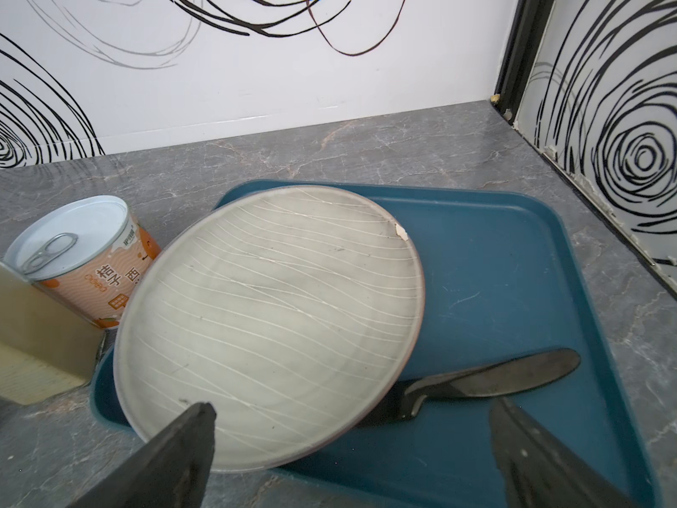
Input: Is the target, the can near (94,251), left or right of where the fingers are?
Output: left
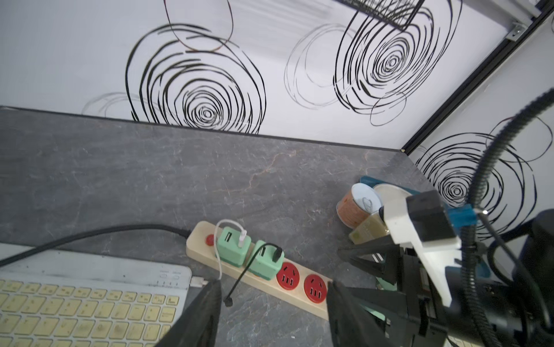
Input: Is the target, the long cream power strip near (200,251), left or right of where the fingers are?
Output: left
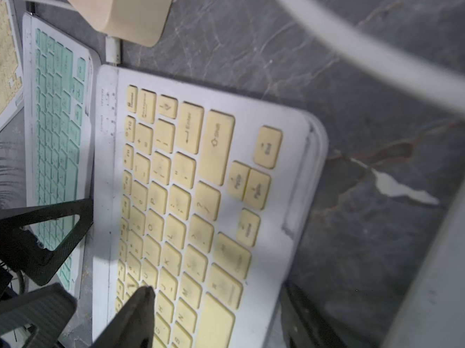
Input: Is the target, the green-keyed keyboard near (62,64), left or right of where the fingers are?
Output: left
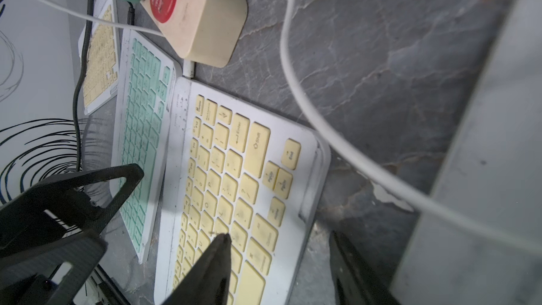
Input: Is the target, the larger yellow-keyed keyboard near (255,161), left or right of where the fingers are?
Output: left
